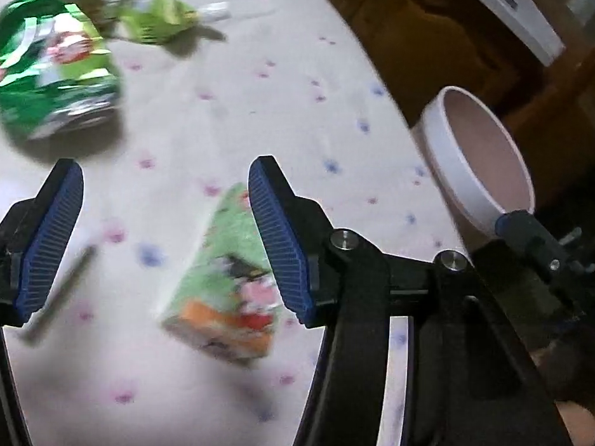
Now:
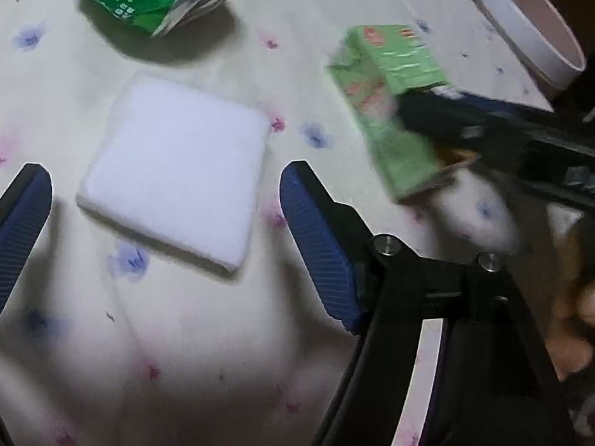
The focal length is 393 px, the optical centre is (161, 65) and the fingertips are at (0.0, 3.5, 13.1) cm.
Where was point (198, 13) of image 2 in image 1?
[78, 127]
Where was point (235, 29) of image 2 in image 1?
[117, 144]
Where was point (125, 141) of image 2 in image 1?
out of view
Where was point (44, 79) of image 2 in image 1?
out of view
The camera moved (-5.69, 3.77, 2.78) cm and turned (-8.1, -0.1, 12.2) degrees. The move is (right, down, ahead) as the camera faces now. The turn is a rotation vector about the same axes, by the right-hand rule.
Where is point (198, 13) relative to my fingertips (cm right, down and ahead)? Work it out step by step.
In image 1: (78, 127)
Lens distortion: small
With the camera's turn undone = (78, 127) rotated by (8.1, 0.1, -12.2) degrees = (89, 87)
Disparity in x = 89 − 198 = -109 px
Pixels from centre = 89 − 161 = -72 px
Depth = (focal length × move right − pixels from centre × move ahead) ÷ disparity = (393 × (-5.69) − (-72) × 2.78) ÷ (-109) = (-2236.17 − (-200.16)) ÷ (-109) = -2036.01 ÷ (-109) = 18.7 cm
Right of the camera = (x − centre x) × depth ÷ focal length = (198 − 161) × 18.7 ÷ 393 = 1.8 cm
Down from the camera = (y − centre y) × depth ÷ focal length = (13 − 65) × 18.7 ÷ 393 = -2.5 cm
From the fingertips = (right, down, depth) − fingertips = (1.8, -2.5, 18.7) − (0.0, 3.5, 13.1) = (1.8, -6.0, 5.6) cm
If I closed now, would that point be between the fingertips? no
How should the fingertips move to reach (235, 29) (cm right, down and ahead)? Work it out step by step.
In image 1: (117, 144)
Lens distortion: small
With the camera's turn undone = (117, 144) rotated by (8.1, 0.1, -12.2) degrees = (130, 95)
Disparity in x = 130 − 235 = -105 px
Pixels from centre = 130 − 161 = -31 px
Depth = (focal length × move right − pixels from centre × move ahead) ÷ disparity = (393 × (-5.69) − (-31) × 2.78) ÷ (-105) = (-2236.17 − (-86.18)) ÷ (-105) = -2149.99 ÷ (-105) = 20.5 cm
Right of the camera = (x − centre x) × depth ÷ focal length = (235 − 161) × 20.5 ÷ 393 = 3.9 cm
Down from the camera = (y − centre y) × depth ÷ focal length = (29 − 65) × 20.5 ÷ 393 = -1.9 cm
From the fingertips = (right, down, depth) − fingertips = (3.9, -1.9, 20.5) − (0.0, 3.5, 13.1) = (3.9, -5.4, 7.4) cm
If I closed now, would that point be between the fingertips? no
